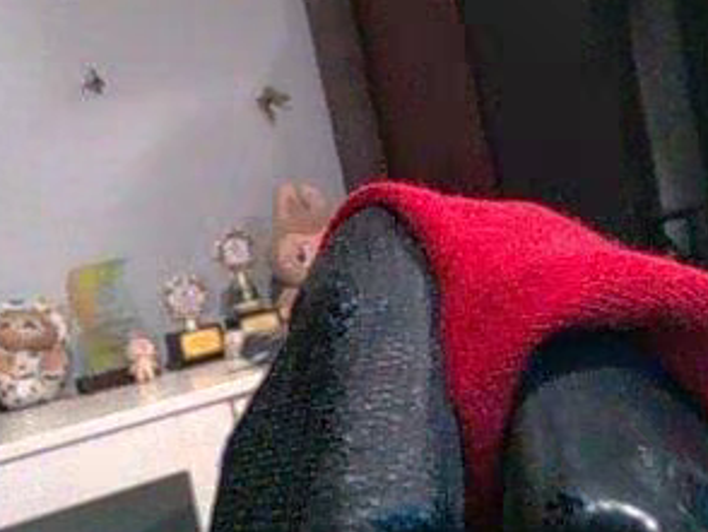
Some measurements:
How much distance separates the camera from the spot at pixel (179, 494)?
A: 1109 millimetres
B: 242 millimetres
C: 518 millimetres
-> A
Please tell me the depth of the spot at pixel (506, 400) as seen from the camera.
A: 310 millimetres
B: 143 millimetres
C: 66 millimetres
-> C
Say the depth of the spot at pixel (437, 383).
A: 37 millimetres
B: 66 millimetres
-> B
